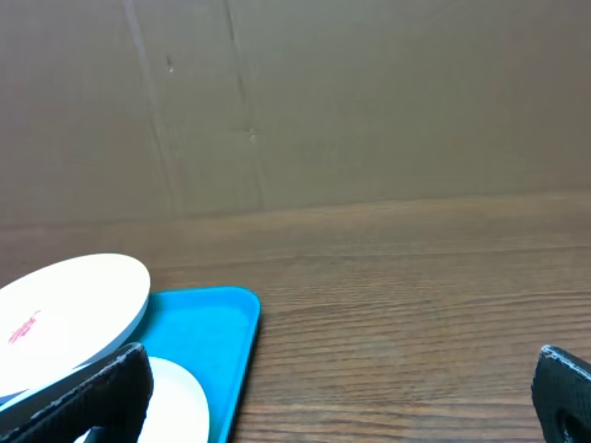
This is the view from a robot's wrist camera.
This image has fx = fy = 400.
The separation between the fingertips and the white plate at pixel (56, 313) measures 0.442 meters.
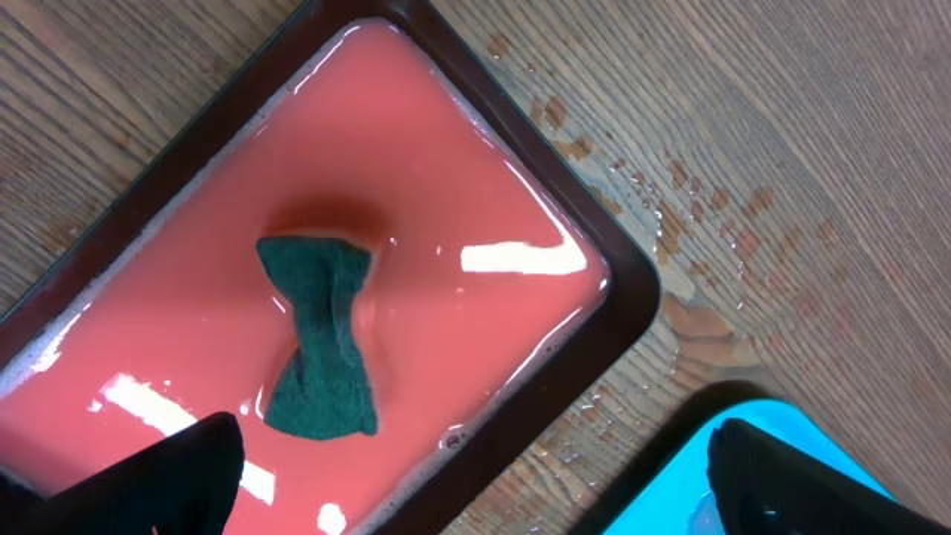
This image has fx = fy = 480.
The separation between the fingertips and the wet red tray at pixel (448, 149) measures 0.148 meters.
